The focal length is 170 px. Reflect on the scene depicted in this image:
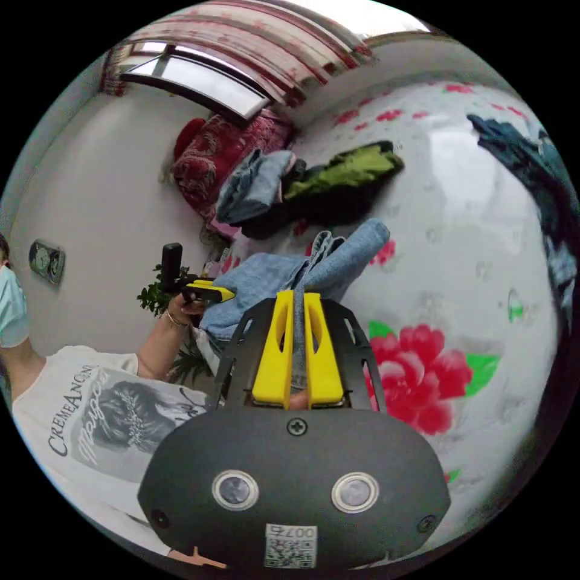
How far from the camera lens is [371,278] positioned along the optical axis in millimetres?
408

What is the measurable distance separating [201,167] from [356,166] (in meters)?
1.327

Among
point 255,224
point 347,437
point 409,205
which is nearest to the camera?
point 347,437

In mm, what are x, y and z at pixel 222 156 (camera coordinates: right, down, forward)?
(-590, -1191, 1084)

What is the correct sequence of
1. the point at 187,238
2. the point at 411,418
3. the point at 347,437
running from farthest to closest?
the point at 187,238 > the point at 411,418 > the point at 347,437

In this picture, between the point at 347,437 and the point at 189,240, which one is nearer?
the point at 347,437

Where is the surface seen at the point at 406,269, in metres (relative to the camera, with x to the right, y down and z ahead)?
(0.270, -0.064, 0.343)

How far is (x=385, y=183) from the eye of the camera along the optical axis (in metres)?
0.448

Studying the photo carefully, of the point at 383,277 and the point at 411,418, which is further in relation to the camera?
the point at 383,277

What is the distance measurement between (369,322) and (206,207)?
1702mm

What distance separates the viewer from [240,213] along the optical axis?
2.413 feet

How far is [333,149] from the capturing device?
78.4 centimetres

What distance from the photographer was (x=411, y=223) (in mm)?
356

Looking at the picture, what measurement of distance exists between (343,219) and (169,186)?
1876 millimetres

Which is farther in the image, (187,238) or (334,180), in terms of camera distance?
(187,238)

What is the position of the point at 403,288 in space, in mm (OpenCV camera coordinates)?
(255, -18, 337)

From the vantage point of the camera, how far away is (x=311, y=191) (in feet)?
1.581

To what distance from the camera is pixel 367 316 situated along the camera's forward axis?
383 mm

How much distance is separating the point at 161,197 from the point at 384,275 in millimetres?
2058

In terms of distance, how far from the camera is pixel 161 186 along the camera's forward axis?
1.231 m

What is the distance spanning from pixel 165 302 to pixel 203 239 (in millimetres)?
814

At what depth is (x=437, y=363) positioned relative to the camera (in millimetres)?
237

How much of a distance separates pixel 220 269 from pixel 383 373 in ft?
4.560
